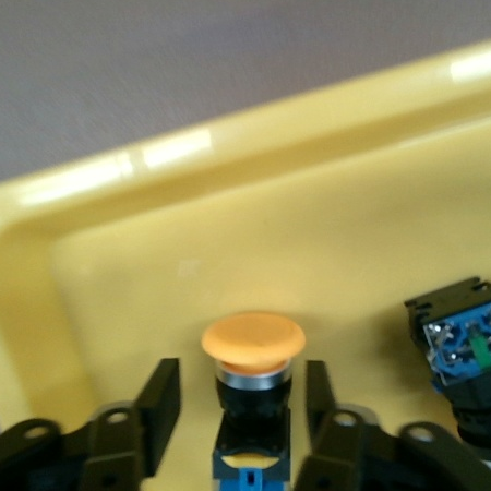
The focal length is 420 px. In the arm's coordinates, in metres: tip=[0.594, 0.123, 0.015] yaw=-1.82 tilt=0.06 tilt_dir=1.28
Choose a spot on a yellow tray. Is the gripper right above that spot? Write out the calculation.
Yellow tray: pixel (325, 206)
Where the gripper would land: (245, 384)
Gap right in the image ≈ 0.032 m
Gap up in the image ≈ 0.068 m
Image right, in the arm's axes = (cos(yaw), sin(yaw)) = (cos(-1.82), sin(-1.82)) = (-0.247, -0.969)
Image up, in the arm's axes = (-sin(yaw), cos(yaw)) = (0.969, -0.247)
Move = gap right × image right + gap up × image up = 0.032 × (-0.247, -0.969) + 0.068 × (0.969, -0.247) = (0.058, -0.048) m
New position = tip + move = (0.594, 0.123) + (0.058, -0.048) = (0.652, 0.075) m
Length of the move = √(0.058² + (-0.048)²) = 0.075 m
Lined up (within 0.02 m)? 0.075 ≥ 0.02, so no
